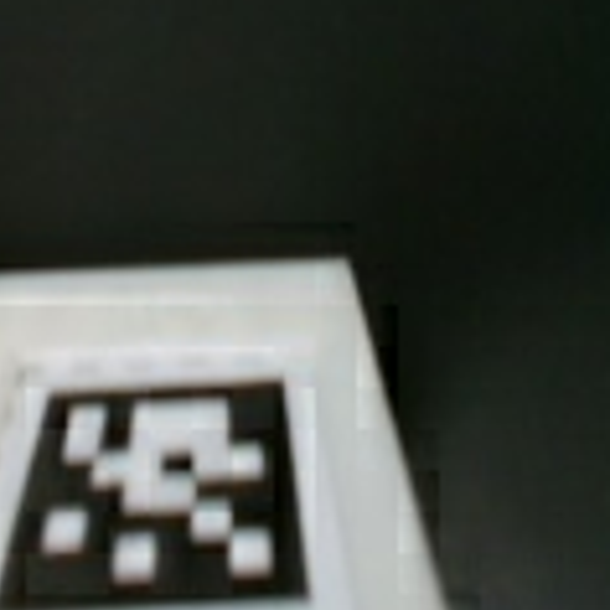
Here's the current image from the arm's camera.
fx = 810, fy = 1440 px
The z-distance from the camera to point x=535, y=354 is 9.3 cm.
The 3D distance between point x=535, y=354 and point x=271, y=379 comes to 3.7 cm.
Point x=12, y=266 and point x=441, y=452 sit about 4.9 cm from each other.
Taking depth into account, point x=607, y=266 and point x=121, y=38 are 5.4 cm apart.
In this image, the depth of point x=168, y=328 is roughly 7.5 cm.
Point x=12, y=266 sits 8.6 cm from the camera.
